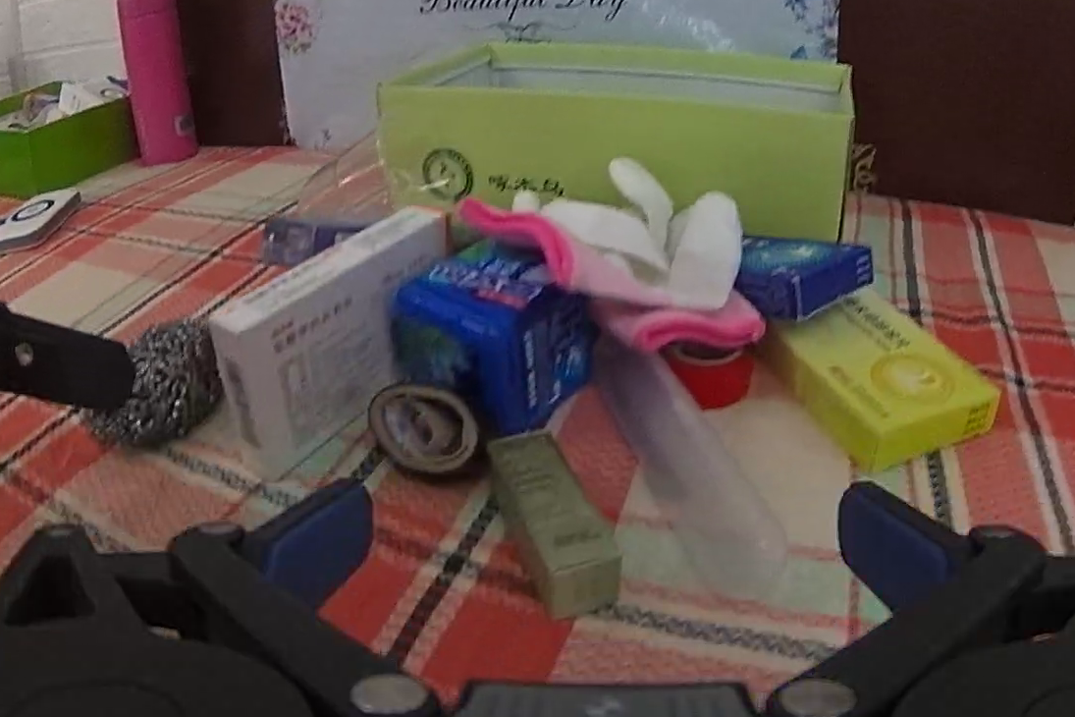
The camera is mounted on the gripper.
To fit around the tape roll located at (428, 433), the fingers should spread 31mm.
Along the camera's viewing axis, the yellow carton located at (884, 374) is 277mm out.
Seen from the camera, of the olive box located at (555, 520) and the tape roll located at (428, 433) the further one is the tape roll.
